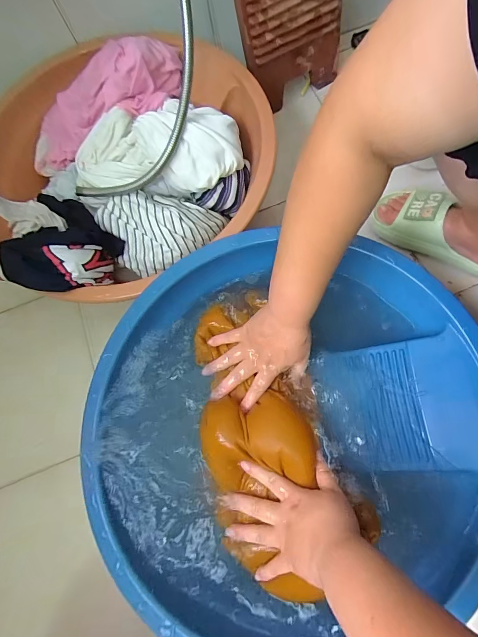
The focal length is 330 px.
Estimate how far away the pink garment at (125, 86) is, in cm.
55.7
